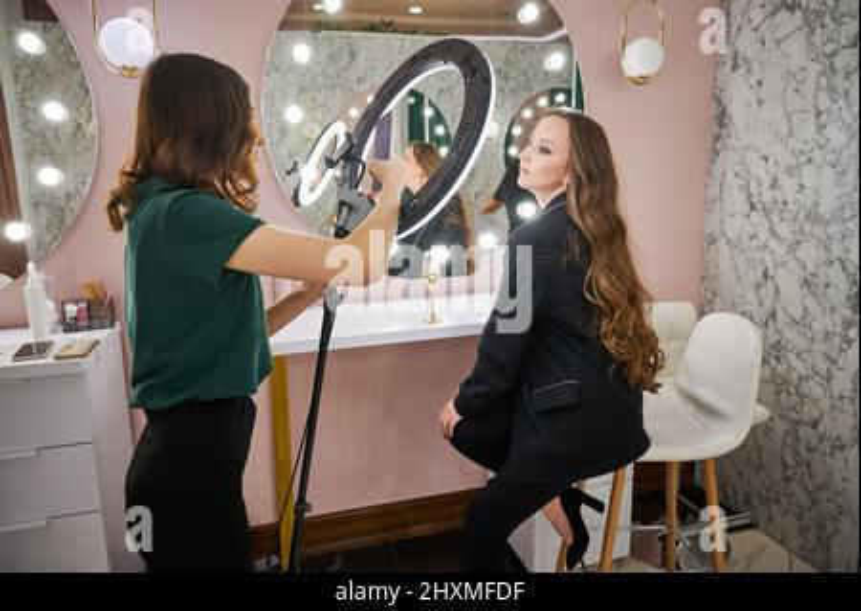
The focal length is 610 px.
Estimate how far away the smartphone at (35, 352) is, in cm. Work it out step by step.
Opposite edges: (13, 353), (52, 348)
Physical size parallel to the image plane ≈ 8.3 cm
Size in the image = sqrt((52 - 13)^2 + (353 - 348)^2) = 39 px
Distance = focal length * physical size / size in the image = 610 * 8.3 / 39 = 129.8 cm
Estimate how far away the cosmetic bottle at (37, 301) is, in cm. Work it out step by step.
Opposite edges: (31, 261), (42, 340)
Physical size parallel to the image plane ≈ 18.2 cm
Size in the image = sqrt((42 - 31)^2 + (340 - 261)^2) = 80 px
Distance = focal length * physical size / size in the image = 610 * 18.2 / 80 = 138.8 cm
